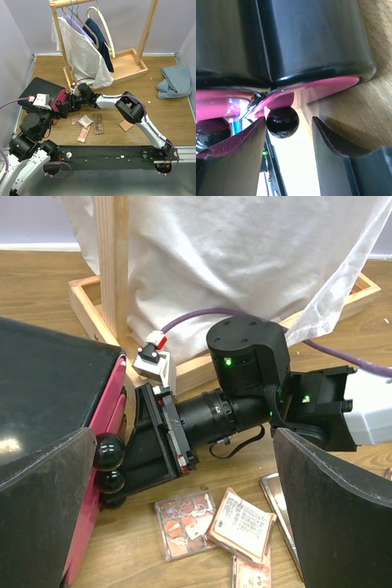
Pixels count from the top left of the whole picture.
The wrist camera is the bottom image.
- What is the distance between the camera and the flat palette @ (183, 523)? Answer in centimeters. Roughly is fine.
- about 37 centimeters
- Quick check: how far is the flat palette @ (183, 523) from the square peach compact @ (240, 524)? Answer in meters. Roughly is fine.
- about 0.07 meters
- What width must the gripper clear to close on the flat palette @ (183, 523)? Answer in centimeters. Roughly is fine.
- about 6 centimeters
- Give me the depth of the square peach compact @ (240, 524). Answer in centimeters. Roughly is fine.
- about 37 centimeters
